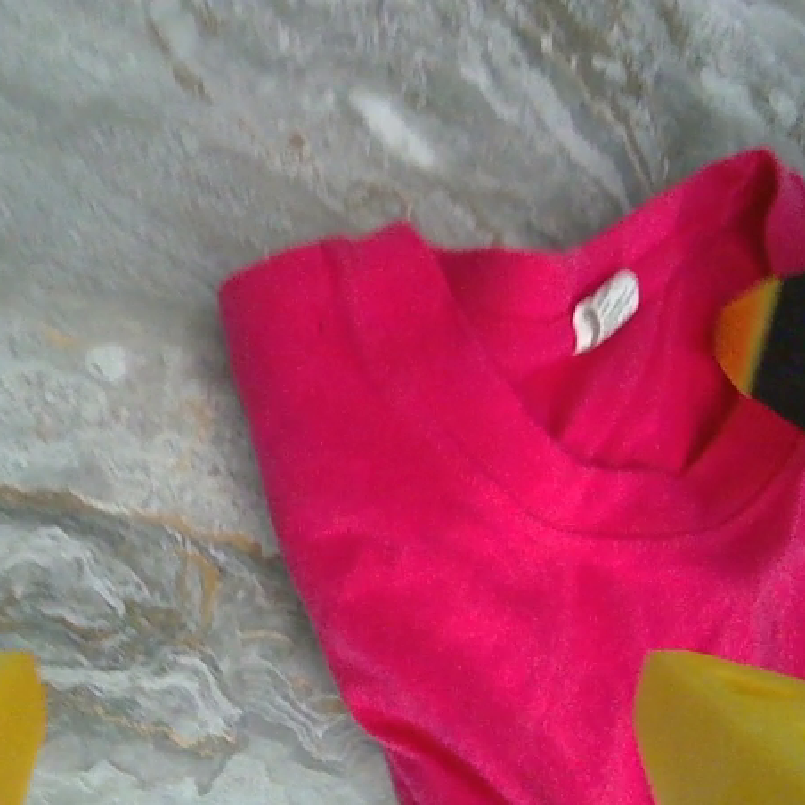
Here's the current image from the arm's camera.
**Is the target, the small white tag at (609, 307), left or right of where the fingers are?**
right

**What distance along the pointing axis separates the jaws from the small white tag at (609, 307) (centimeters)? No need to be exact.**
14 cm

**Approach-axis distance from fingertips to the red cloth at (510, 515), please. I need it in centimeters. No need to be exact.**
10 cm

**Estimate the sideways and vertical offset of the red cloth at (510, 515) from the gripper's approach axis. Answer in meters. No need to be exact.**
0.05 m right, 0.04 m down

